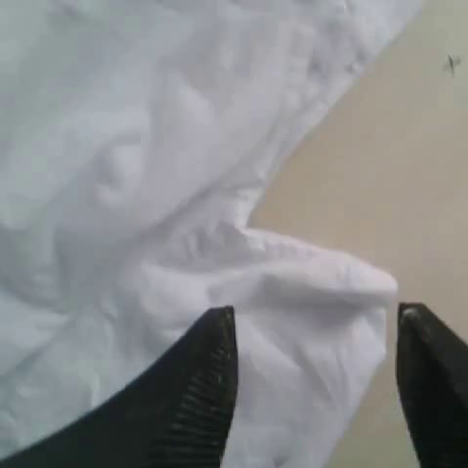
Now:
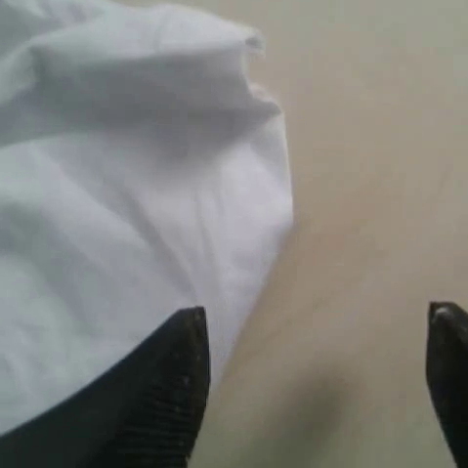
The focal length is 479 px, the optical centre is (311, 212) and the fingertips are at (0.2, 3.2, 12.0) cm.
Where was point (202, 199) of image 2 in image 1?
[340, 349]
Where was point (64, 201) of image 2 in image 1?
[257, 348]
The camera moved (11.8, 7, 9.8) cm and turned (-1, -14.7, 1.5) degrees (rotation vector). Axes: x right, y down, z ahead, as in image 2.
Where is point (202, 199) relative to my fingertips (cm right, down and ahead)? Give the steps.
Same point in image 1: (340, 349)
Lens distortion: small
Without the rotation = (340, 349) rotated by (1, 14.7, -1.5) degrees = (471, 344)
Parallax in x = 471 - 202 = 269 px
Pixels from centre = 471 - 311 = 160 px
Depth = (focal length × move right - pixels from centre × move ahead) / parallax = (479 × 11.8 - 160 × 9.8) / 269 = (5652.2 - 1568) / 269 = 4084.2 / 269 = 15.2 cm
Right of the camera = (x - centre x) × depth / focal length = (202 - 311) × 15.2 / 479 = -3.5 cm
Down from the camera = (y - centre y) × depth / focal length = (199 - 212) × 15.2 / 479 = -0.4 cm
Offset = (right, down, depth) - fingertips = (-3.5, -0.4, 15.2) - (0.2, 3.2, 12.0) = (-3.7, -3.6, 3.2) cm
Is that point where the fingertips would close? no
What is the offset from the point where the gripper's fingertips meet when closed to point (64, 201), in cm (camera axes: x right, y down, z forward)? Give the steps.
Same point in image 1: (257, 348)
Lens distortion: small
Without the rotation = (257, 348) rotated by (1, 14.7, -1.5) degrees = (384, 339)
Parallax in x = 384 - 64 = 320 px
Pixels from centre = 384 - 311 = 73 px
Depth = (focal length × move right - pixels from centre × move ahead) / parallax = (479 × 11.8 - 73 × 9.8) / 320 = (5652.2 - 715.4) / 320 = 4936.8 / 320 = 15.4 cm
Right of the camera = (x - centre x) × depth / focal length = (64 - 311) × 15.4 / 479 = -7.9 cm
Down from the camera = (y - centre y) × depth / focal length = (201 - 212) × 15.4 / 479 = -0.4 cm
Offset = (right, down, depth) - fingertips = (-7.9, -0.4, 15.4) - (0.2, 3.2, 12.0) = (-8.1, -3.6, 3.4) cm
Is that point where the fingertips would close? no
